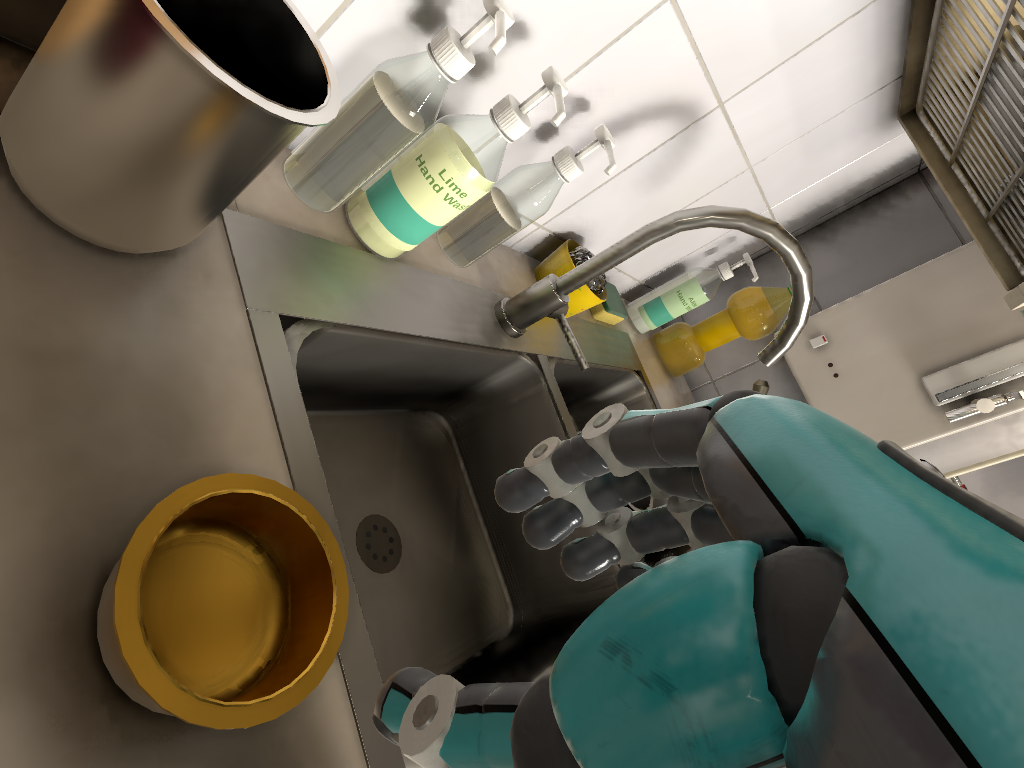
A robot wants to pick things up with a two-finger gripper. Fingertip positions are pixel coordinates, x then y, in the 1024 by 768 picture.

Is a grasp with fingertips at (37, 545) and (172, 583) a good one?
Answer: Yes

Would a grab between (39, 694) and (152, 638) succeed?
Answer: Yes

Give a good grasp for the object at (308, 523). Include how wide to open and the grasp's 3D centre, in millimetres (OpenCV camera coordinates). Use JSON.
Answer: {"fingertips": [[168, 476], [192, 546]], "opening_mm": 34, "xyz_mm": [-153, 59, 266]}

